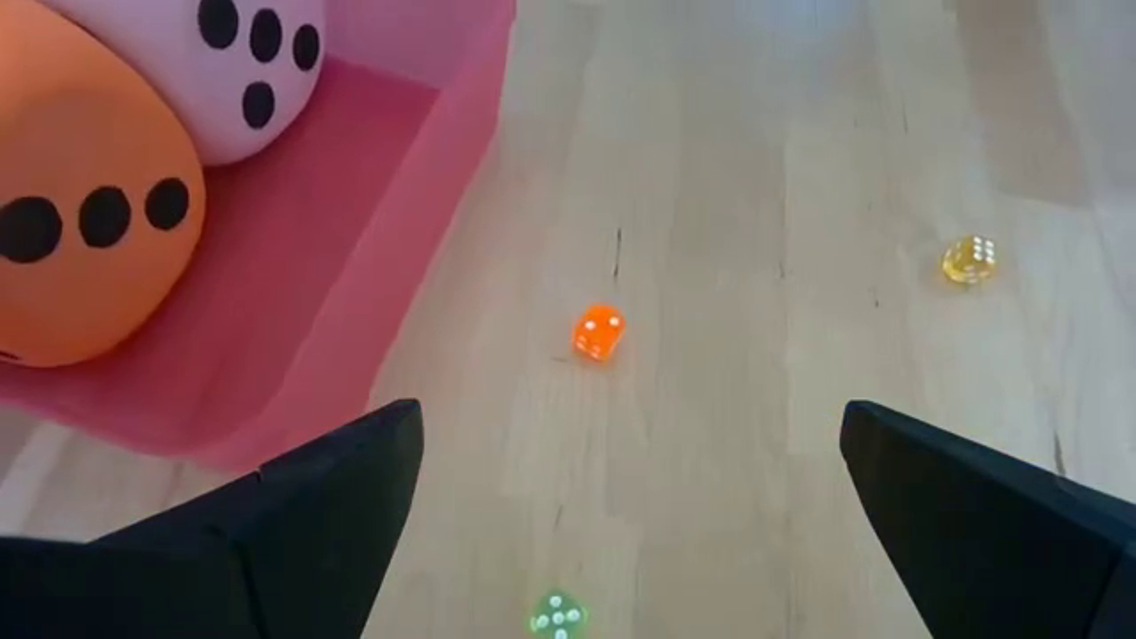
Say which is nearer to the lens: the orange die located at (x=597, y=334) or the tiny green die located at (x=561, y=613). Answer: the tiny green die
